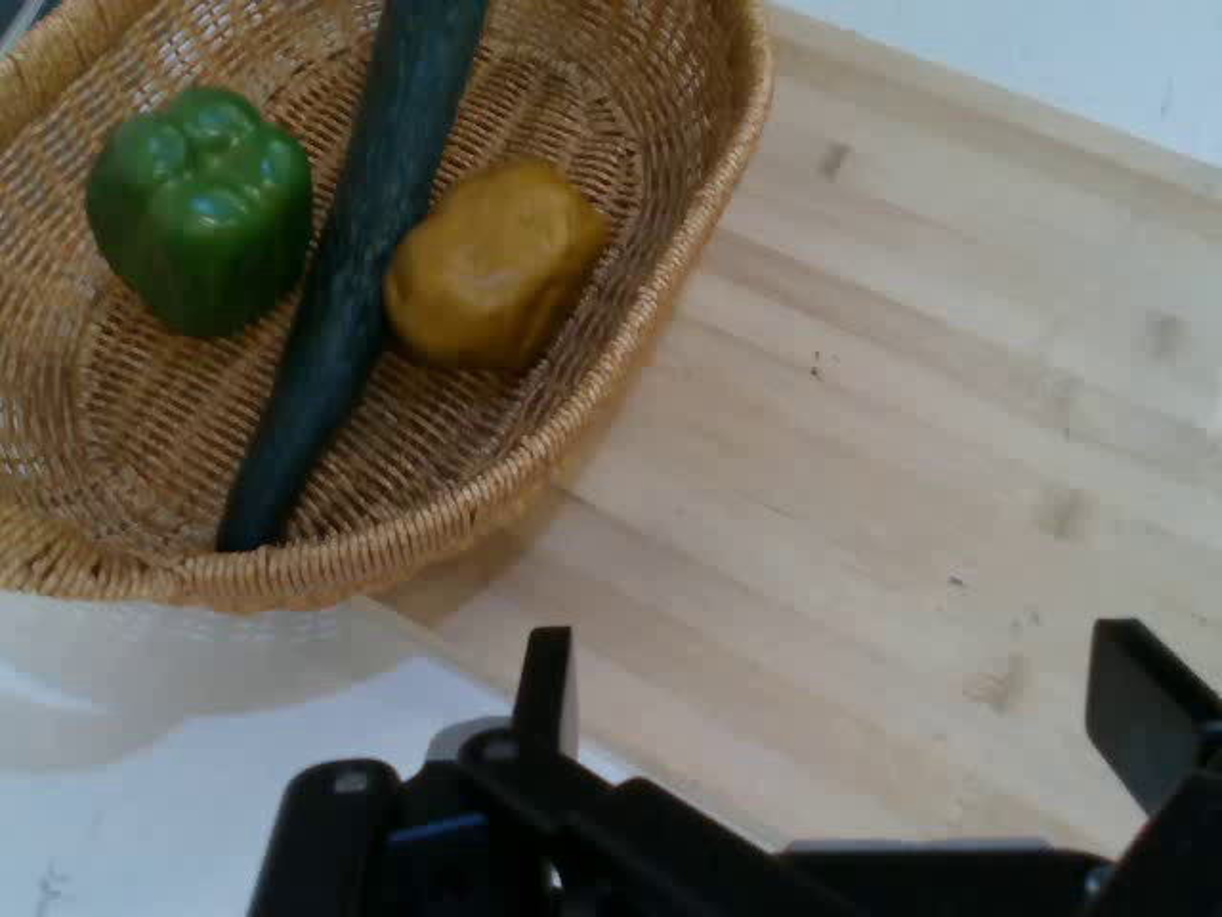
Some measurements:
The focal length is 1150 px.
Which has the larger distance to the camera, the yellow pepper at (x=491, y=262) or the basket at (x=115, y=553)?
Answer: Probably the yellow pepper.
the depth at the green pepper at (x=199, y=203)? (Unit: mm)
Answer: Somewhere near 386 millimeters.
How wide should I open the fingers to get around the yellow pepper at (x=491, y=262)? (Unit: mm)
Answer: About 86 millimeters.
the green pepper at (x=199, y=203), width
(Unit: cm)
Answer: Somewhere near 7.8 centimeters.
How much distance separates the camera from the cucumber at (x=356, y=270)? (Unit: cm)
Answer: That's 42.3 centimeters.
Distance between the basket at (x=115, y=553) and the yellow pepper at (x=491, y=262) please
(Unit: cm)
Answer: Best guess: 15.6 centimeters.
